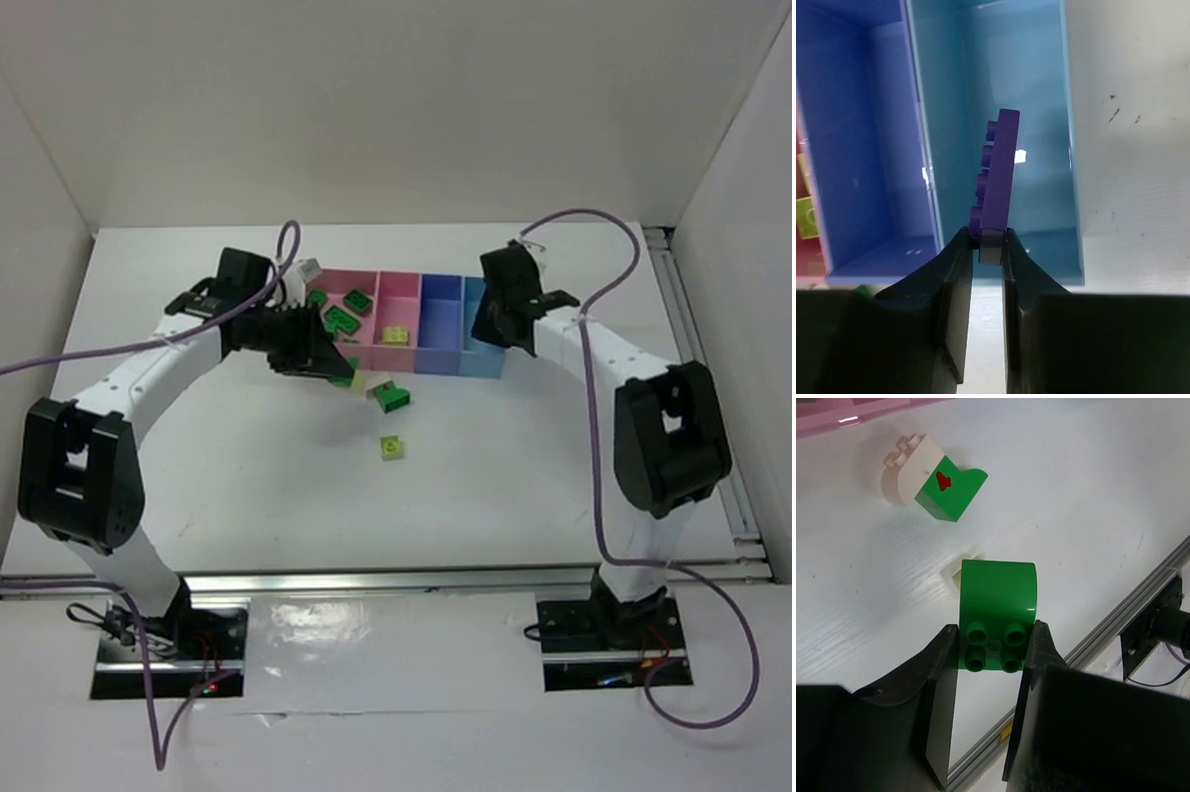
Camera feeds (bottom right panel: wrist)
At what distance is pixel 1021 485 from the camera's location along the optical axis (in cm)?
32.3

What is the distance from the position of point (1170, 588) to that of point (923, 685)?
611 mm

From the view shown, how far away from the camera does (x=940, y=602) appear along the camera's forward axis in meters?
0.298

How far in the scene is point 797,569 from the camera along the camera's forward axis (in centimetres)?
21.8

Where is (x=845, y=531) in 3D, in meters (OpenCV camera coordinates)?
(-0.107, -0.046, 0.231)

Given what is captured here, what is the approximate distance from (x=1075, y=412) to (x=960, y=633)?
0.311m

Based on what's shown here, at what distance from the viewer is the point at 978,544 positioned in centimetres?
30.9

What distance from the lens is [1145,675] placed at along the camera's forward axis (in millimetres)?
636

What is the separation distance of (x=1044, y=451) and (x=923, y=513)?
0.491 ft

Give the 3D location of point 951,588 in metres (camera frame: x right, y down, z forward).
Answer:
(-0.039, -0.006, 0.303)

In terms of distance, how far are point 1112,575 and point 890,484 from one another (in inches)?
13.87

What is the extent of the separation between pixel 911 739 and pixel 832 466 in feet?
0.690

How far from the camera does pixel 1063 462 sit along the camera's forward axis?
0.351 metres

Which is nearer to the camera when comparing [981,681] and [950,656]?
[950,656]

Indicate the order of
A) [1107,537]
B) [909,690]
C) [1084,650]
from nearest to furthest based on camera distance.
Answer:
[909,690] → [1107,537] → [1084,650]

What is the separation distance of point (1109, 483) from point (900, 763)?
427 mm

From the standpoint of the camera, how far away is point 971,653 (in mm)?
139

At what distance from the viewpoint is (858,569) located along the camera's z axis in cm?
24.4

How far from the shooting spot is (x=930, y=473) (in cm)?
22.8

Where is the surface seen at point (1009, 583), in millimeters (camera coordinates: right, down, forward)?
(7, -5, 134)

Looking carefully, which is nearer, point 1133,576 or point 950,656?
point 950,656

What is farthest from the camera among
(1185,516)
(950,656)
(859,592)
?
(1185,516)
